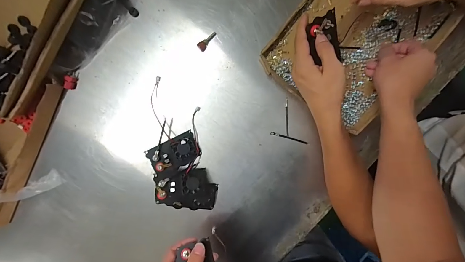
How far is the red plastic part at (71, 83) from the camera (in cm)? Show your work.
Edge pixels: (63, 82), (77, 82)
True size ≈ 2.5 cm
Size in pixels = 77 - 63 = 14 px
Focal length ≈ 230 px
Depth = focal length * true size / size in pixels = 230 * 2.5 / 14 = 41.1 cm
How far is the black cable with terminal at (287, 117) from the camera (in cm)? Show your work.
Edge pixels: (286, 97), (287, 135)
True size ≈ 7.2 cm
Size in pixels = sqrt((287 - 286)^2 + (135 - 97)^2) = 38 px
Depth = focal length * true size / size in pixels = 230 * 7.2 / 38 = 43.6 cm
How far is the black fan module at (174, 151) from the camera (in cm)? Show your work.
Edge pixels: (151, 166), (196, 144)
True size ≈ 9.4 cm
Size in pixels = sqrt((196 - 151)^2 + (166 - 144)^2) = 50 px
Depth = focal length * true size / size in pixels = 230 * 9.4 / 50 = 43.2 cm
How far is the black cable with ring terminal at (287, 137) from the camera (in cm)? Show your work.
Edge pixels: (270, 132), (307, 142)
True size ≈ 7.4 cm
Size in pixels = sqrt((307 - 270)^2 + (142 - 132)^2) = 38 px
Depth = focal length * true size / size in pixels = 230 * 7.4 / 38 = 44.8 cm
